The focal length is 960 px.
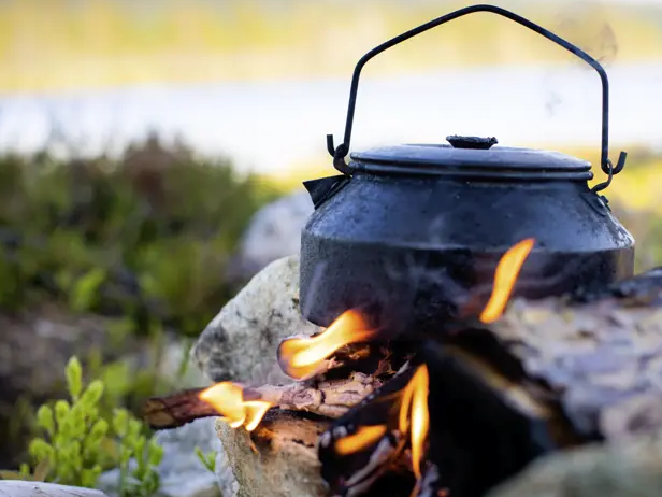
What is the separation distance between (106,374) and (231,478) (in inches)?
58.3

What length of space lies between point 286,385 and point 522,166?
81cm

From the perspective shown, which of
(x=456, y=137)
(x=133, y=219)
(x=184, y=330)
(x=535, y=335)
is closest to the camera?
(x=535, y=335)

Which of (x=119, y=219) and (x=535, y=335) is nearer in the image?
(x=535, y=335)

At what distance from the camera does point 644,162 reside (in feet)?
35.3

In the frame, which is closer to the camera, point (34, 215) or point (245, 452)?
point (245, 452)

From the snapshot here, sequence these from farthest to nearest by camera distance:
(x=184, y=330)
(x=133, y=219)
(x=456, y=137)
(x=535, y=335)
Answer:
(x=133, y=219) → (x=184, y=330) → (x=456, y=137) → (x=535, y=335)

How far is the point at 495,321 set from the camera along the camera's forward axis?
1907 millimetres

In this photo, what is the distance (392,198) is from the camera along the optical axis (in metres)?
2.29

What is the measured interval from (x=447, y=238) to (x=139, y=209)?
5777mm

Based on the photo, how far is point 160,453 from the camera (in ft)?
10.7

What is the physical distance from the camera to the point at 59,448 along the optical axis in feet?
10.6

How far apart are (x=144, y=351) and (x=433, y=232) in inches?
164

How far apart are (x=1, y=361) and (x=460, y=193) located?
4105 millimetres

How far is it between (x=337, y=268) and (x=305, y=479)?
1.73 ft

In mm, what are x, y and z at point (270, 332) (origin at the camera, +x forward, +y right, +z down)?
(3240, -204, 283)

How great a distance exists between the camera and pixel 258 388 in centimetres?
242

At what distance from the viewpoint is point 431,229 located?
7.14ft

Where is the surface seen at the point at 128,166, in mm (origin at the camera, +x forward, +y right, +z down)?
(8180, -1704, -692)

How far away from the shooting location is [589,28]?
3.05m

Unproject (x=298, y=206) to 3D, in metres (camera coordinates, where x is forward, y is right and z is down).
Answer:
(6.68, -0.23, -0.29)

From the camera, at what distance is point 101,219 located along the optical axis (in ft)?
25.4

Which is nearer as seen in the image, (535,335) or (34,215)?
(535,335)
